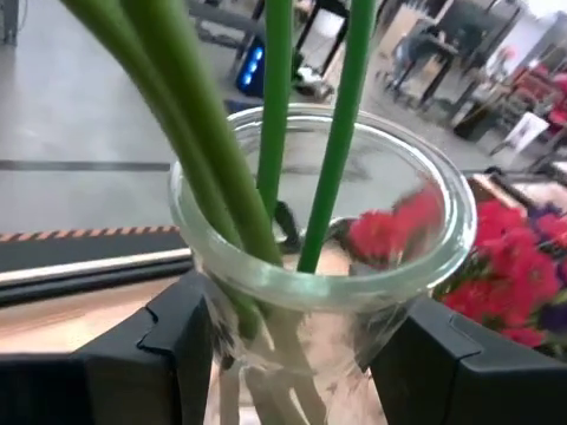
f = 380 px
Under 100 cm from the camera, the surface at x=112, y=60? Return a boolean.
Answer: False
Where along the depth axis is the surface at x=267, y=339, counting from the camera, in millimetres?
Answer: Approx. 65 mm.
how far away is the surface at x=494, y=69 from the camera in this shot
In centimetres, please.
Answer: Approx. 506.0 cm.
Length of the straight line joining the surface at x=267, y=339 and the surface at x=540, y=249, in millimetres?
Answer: Approx. 300 mm.
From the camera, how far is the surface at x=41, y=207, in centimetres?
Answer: Approx. 153.4 cm.
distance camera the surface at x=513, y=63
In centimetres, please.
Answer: Approx. 495.7 cm.
